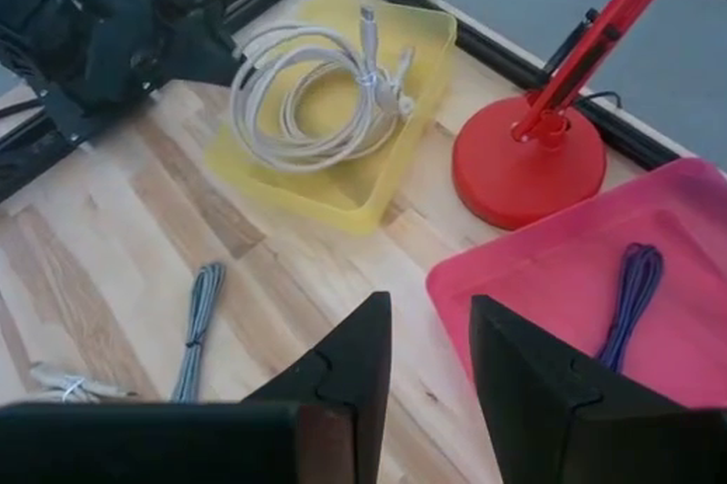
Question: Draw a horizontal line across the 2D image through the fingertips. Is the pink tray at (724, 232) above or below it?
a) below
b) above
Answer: b

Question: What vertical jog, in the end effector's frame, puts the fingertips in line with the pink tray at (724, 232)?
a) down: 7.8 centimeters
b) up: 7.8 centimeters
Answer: a

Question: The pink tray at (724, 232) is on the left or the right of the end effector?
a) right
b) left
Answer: a

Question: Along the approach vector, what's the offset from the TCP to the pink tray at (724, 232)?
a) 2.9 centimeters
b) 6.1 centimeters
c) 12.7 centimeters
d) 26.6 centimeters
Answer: d

